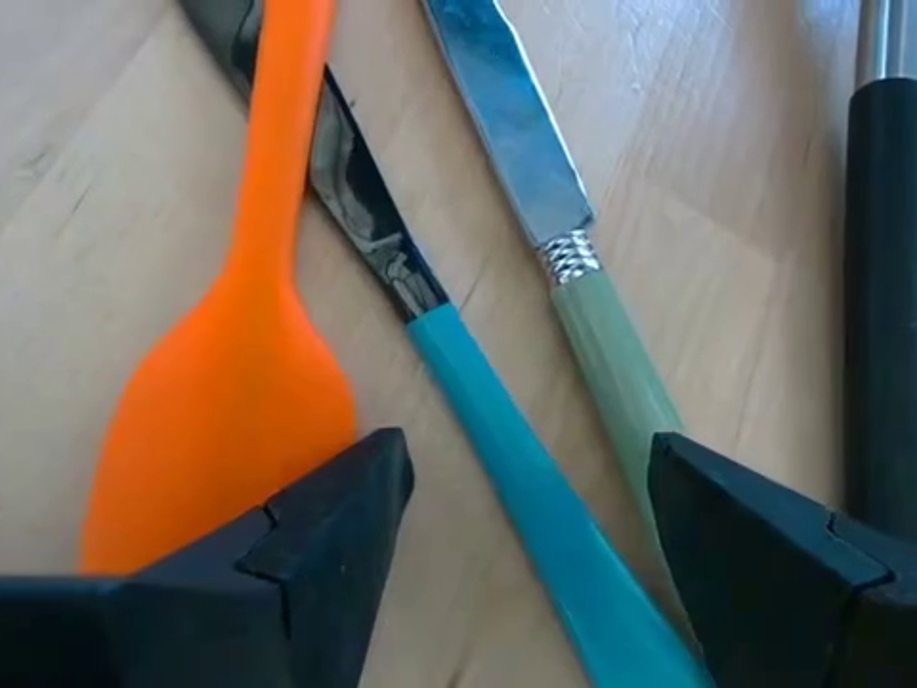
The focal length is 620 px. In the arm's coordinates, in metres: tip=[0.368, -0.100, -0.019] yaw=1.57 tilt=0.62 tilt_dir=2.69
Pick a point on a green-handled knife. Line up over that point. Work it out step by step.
Green-handled knife: pixel (614, 364)
Where the gripper would land: (521, 457)
Offset right in the image ≈ 0.013 m
Offset up in the image ≈ 0.016 m
Image right, in the arm's axes = (cos(yaw), sin(yaw)) = (cos(1.57), sin(1.57)) = (0.001, 1.000)
Image up, in the arm's axes = (-sin(yaw), cos(yaw)) = (-1.000, 0.001)
Move = offset right * image right + offset up * image up = 0.013 * (0.001, 1.000) + 0.016 * (-1.000, 0.001) = (-0.016, 0.013) m
Target = tip + move = (0.368, -0.100) + (-0.016, 0.013) = (0.352, -0.087) m
Distance to move = sqrt((-0.016)^2 + 0.013^2) = 0.021 m
Lined up before the move (within 0.02 m)? 0.021 >= 0.02, so no
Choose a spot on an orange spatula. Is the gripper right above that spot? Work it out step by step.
Orange spatula: pixel (237, 364)
Where the gripper would land: (521, 457)
Offset right in the image ≈ -0.048 m
Offset up in the image ≈ 0.014 m
Image right, in the arm's axes = (cos(yaw), sin(yaw)) = (cos(1.57), sin(1.57)) = (0.001, 1.000)
Image up, in the arm's axes = (-sin(yaw), cos(yaw)) = (-1.000, 0.001)
Move = offset right * image right + offset up * image up = -0.048 * (0.001, 1.000) + 0.014 * (-1.000, 0.001) = (-0.014, -0.048) m
Target = tip + move = (0.368, -0.100) + (-0.014, -0.048) = (0.354, -0.148) m
Distance to move = sqrt((-0.014)^2 + (-0.048)^2) = 0.050 m
Lined up (within 0.02 m)? 0.050 >= 0.02, so no
